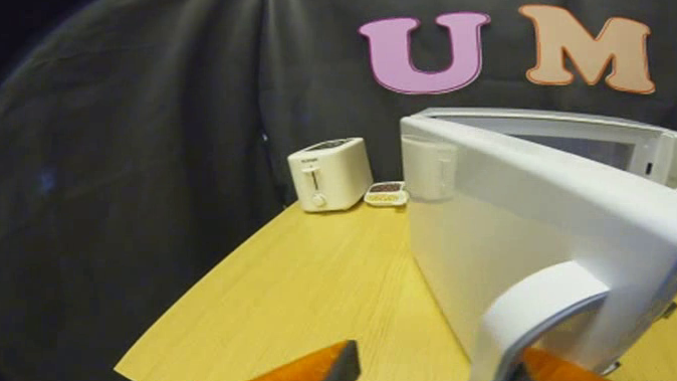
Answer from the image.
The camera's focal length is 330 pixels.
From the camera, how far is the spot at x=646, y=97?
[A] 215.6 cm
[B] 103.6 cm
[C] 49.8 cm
C
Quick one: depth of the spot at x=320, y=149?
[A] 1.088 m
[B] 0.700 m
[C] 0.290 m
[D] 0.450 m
B
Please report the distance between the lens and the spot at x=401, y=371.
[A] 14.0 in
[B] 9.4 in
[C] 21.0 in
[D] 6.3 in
B
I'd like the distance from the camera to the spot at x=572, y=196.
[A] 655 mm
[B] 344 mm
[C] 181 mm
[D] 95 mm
D
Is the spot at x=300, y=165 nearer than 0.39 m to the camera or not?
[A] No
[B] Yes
A
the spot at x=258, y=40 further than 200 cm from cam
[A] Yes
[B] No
B
